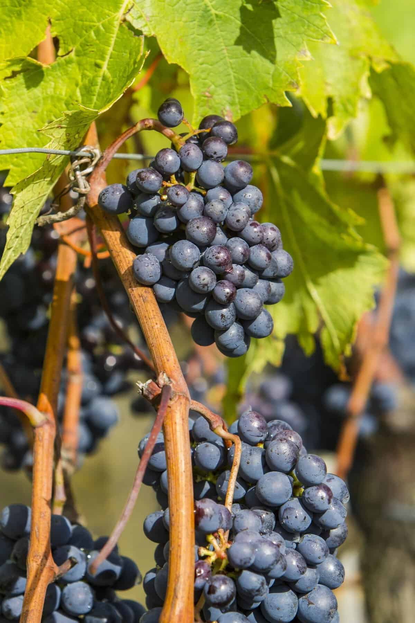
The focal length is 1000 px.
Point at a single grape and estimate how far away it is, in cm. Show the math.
Pixel: (206, 516)
Edges: (205, 498), (208, 534)
Span in pixels = sqrt((208 - 205)^2 + (534 - 498)^2) = 36 px
True span ≈ 1.5 cm
Distance = focal length * true span / span in pixels = 1000 * 1.5 / 36 = 41.7 cm
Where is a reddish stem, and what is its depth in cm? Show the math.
Pixel: (137, 478)
Edges: (94, 572), (170, 385)
Span in pixels = sqrt((170 - 94)^2 + (572 - 385)^2) = 202 px
True span ≈ 8.0 cm
Distance = focal length * true span / span in pixels = 1000 * 8.0 / 202 = 39.6 cm
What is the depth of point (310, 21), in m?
0.505
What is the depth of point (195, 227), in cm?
44.2
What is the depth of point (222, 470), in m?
0.458
